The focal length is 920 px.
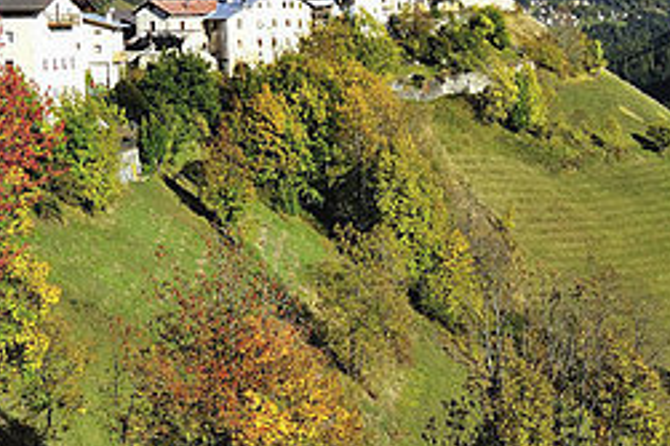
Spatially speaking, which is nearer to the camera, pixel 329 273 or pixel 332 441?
pixel 332 441

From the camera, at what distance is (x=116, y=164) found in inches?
2652

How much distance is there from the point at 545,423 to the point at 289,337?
42.7ft

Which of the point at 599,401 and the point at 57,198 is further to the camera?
the point at 57,198

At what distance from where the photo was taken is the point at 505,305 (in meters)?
77.8

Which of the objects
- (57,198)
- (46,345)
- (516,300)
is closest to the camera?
(46,345)

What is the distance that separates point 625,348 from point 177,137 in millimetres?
53026

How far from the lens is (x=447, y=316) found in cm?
8013

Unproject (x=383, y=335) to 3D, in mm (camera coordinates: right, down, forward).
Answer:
(3668, 8086, 67804)

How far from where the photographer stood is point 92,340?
5189 centimetres

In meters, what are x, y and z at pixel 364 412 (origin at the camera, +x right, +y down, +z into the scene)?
(2.12, 12.46, 62.14)

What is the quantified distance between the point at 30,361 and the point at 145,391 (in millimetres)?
4635

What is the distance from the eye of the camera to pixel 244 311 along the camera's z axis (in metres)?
38.2

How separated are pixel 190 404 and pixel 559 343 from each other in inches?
562

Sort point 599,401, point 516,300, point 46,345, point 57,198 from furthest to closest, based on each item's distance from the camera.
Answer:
point 516,300 > point 57,198 > point 46,345 > point 599,401

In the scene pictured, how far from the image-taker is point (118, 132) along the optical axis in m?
73.2

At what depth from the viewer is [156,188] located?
75226mm

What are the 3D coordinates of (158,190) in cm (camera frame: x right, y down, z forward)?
(-1389, -270, 7503)

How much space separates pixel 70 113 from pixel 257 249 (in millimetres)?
18277

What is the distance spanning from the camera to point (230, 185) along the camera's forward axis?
245 ft

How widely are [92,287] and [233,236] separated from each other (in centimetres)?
1707

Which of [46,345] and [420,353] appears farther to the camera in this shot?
[420,353]

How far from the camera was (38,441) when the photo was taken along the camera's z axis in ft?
139
